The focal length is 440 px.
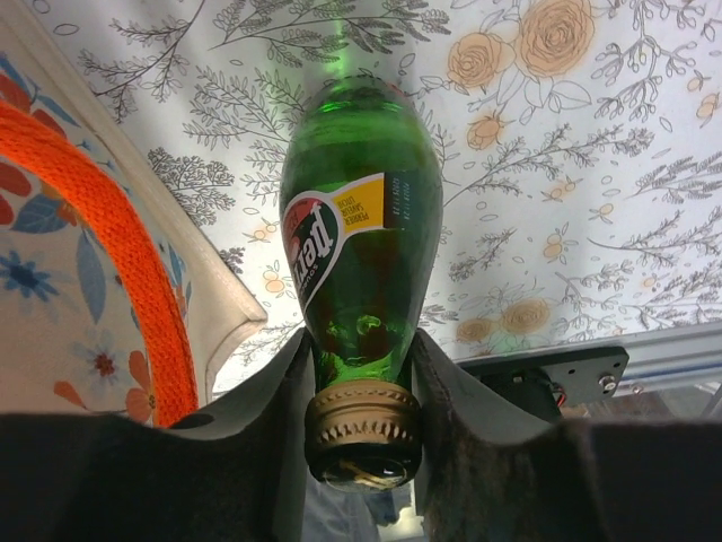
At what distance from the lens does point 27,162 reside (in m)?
0.11

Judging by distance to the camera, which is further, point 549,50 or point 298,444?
point 549,50

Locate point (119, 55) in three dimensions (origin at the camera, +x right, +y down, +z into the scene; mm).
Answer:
(-118, -106, 209)

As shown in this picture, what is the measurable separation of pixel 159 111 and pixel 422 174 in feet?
0.52

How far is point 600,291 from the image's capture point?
13.37 inches

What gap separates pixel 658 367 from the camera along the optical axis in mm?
409

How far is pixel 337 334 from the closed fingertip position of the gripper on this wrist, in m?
0.03

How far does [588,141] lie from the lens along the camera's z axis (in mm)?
259

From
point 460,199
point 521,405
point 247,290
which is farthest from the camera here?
point 521,405

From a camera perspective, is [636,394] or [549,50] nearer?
[549,50]

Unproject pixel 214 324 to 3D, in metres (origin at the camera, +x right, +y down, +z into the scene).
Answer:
(-0.102, 0.033, 0.300)

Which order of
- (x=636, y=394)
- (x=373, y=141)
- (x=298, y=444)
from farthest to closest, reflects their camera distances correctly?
(x=636, y=394), (x=373, y=141), (x=298, y=444)

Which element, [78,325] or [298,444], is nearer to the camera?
[298,444]

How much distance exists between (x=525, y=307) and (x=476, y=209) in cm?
10.5

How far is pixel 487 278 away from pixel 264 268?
0.520 feet

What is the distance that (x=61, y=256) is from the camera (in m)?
0.16

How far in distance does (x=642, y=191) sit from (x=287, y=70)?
23.4cm

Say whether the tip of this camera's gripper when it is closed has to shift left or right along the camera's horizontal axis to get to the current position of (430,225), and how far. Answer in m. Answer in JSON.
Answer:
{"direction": "right", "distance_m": 0.022}

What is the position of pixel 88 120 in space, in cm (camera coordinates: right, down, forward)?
(-14.2, -8.0, 22.4)

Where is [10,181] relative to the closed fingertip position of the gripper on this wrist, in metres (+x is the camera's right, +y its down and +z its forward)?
(-0.122, -0.051, 0.002)

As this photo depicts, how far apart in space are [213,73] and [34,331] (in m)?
0.15

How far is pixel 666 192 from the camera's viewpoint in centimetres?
28.6

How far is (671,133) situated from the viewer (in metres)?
0.26

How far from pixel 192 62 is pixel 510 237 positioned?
216 mm

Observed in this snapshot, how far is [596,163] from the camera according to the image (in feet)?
0.88

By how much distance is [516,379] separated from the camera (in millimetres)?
373

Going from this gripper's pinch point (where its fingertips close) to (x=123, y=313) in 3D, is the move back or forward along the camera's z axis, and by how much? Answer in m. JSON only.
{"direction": "forward", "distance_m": 0.028}
